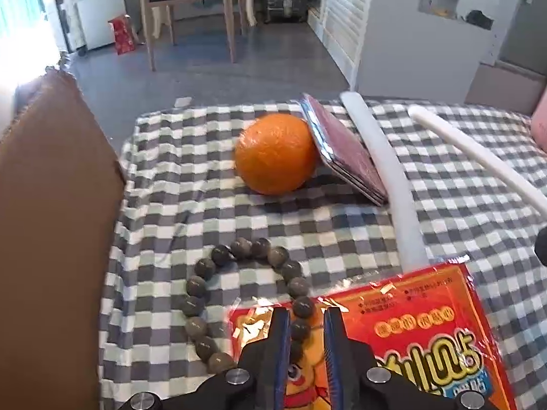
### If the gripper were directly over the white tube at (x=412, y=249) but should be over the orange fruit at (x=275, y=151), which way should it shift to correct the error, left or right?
left

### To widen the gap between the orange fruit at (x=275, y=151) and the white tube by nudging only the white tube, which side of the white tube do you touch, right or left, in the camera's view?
left

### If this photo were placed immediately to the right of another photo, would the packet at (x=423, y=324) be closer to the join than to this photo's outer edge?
no

